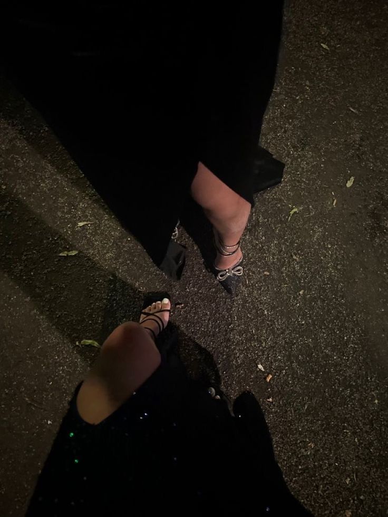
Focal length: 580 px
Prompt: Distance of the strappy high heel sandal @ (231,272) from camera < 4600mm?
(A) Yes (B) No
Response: (A) Yes

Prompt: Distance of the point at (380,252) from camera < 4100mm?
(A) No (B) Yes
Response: (B) Yes

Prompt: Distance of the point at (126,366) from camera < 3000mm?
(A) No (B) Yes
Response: (B) Yes

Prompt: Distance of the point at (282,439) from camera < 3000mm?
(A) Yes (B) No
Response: (A) Yes

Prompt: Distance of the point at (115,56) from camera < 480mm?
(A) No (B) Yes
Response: (A) No

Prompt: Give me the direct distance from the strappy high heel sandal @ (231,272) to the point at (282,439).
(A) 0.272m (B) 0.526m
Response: (B) 0.526m

